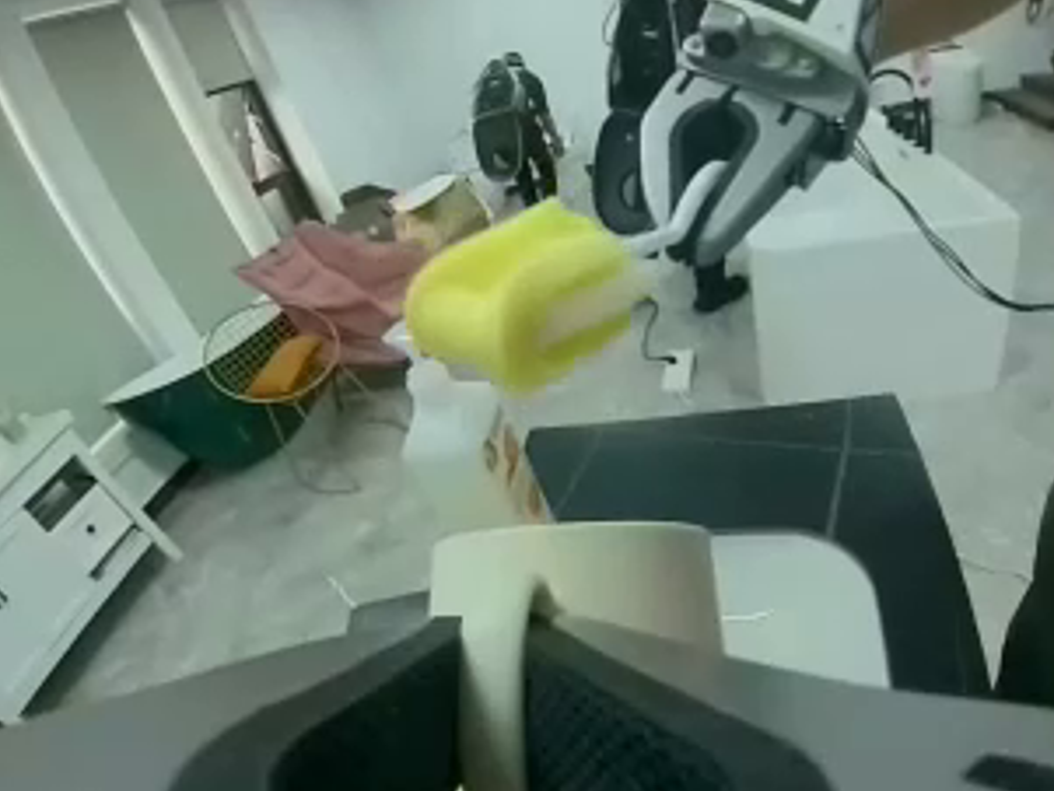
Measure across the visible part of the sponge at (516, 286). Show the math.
Actual size ≈ 5.2 cm
Edge pixels: (483, 231), (566, 369)
Size in the image = √((566 − 483)² + (369 − 231)²) = 161 px
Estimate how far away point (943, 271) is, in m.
1.164
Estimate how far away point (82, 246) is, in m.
2.322
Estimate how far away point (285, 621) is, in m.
1.594
